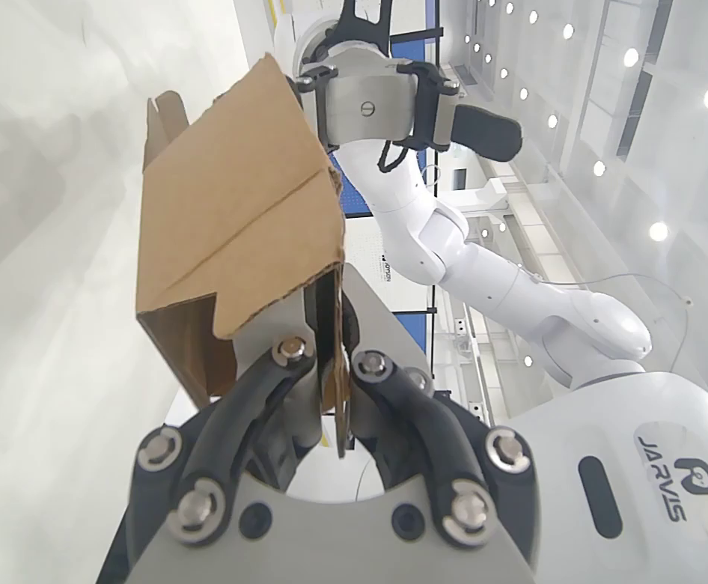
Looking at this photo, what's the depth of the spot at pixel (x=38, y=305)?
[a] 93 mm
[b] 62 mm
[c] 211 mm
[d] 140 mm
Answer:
c
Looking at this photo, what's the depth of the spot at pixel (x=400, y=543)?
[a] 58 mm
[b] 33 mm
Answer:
a
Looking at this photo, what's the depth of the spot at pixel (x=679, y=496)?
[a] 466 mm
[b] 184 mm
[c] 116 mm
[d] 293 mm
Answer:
d
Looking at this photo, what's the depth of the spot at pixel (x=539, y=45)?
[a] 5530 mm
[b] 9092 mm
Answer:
a
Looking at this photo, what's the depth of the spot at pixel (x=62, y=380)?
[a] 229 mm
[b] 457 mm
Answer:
a
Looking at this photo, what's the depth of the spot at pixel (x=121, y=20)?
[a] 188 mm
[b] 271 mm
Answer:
b
